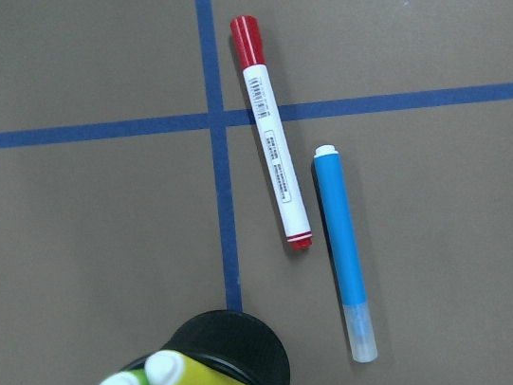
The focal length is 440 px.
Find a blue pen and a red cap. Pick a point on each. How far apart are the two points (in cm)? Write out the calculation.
Blue pen: pixel (328, 163), depth ≈ 26.1 cm
Red cap: pixel (244, 26), depth ≈ 26.0 cm
Gap in the image plane ≈ 9.6 cm
Depth gap = 26.1 - 26.0 = 0.1 cm
Straight-line distance = √(gap in the image plane² + depth gap²) = √(9.6² + 0.1²) = 9.6 cm
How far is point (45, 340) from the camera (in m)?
0.279
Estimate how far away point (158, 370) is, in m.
0.158
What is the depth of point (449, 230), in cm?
27.3
